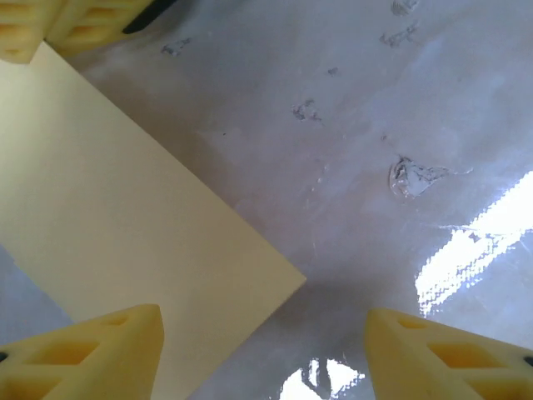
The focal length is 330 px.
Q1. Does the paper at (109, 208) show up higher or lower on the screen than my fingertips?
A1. higher

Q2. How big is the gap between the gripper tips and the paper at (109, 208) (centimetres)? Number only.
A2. 6.1

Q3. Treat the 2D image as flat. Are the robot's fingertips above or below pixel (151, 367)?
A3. above

